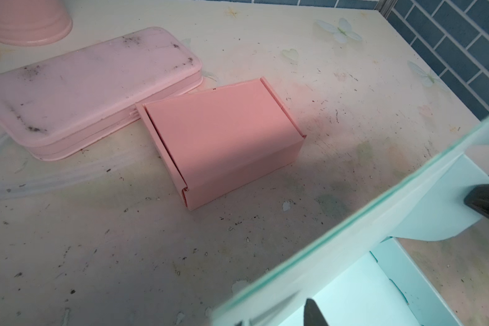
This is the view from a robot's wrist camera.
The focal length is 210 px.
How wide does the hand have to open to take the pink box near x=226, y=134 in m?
approx. 0.11 m

